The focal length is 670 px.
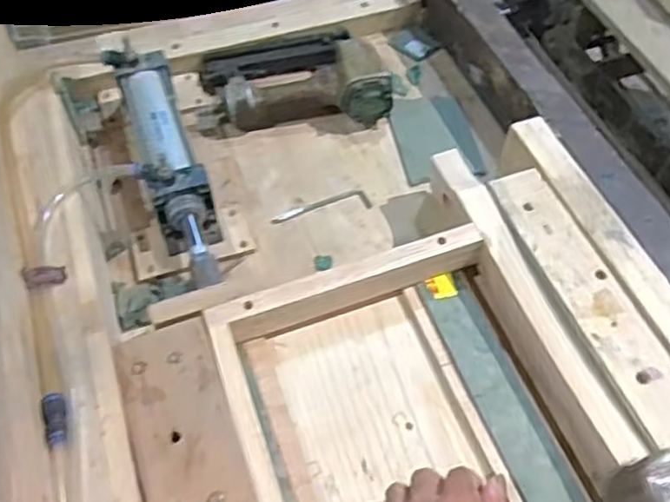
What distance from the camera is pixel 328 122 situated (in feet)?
2.738

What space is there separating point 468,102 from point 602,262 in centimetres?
31.6

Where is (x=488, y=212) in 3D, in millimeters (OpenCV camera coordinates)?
(150, -38, 652)

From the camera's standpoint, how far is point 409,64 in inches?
35.14

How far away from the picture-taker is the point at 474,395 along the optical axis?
59.8 centimetres

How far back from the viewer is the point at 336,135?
82.0 cm

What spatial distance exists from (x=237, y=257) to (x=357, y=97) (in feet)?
0.789

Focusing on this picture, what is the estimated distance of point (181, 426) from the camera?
20.89 inches

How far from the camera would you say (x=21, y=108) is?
0.698 meters

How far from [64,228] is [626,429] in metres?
0.515

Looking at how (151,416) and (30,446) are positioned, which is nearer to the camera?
(30,446)

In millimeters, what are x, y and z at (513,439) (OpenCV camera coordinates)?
(153, 162, 576)

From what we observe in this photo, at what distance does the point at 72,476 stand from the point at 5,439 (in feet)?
0.201

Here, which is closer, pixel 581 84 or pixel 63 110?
pixel 63 110

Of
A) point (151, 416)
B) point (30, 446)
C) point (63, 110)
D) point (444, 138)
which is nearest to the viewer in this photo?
point (30, 446)

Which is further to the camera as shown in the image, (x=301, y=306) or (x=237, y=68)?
(x=237, y=68)

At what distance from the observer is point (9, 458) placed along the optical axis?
1.478ft

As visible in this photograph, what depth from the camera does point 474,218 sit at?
0.651 meters

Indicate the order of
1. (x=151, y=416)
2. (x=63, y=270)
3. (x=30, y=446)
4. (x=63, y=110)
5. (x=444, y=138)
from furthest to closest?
(x=444, y=138) → (x=63, y=110) → (x=63, y=270) → (x=151, y=416) → (x=30, y=446)

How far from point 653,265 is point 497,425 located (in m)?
0.207

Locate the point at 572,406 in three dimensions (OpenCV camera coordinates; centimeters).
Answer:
(20.2, 13.2, 57.0)

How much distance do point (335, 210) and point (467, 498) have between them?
14.37 inches

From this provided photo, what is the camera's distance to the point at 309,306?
2.080 ft
